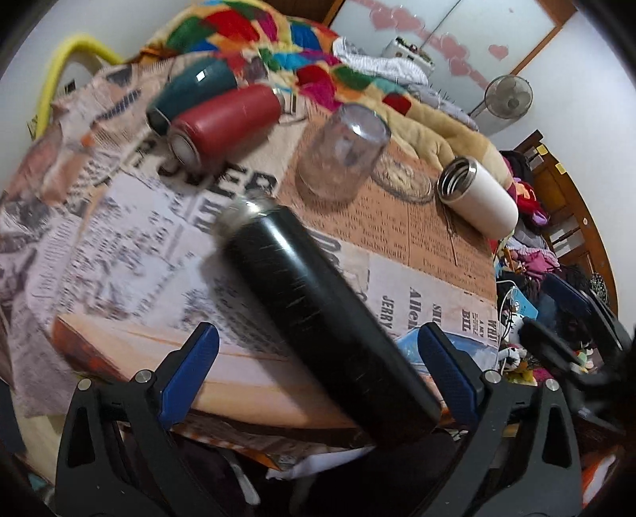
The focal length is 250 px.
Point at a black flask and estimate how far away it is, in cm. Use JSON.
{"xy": [318, 310], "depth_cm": 13.7}
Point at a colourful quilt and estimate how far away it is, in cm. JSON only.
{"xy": [302, 52], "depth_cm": 58.0}
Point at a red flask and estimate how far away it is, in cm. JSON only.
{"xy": [227, 119], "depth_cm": 17.6}
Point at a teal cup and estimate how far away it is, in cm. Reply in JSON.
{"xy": [195, 90], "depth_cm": 16.9}
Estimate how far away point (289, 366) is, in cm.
16.9
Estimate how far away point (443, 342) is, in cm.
8.9
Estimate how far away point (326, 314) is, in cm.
13.7
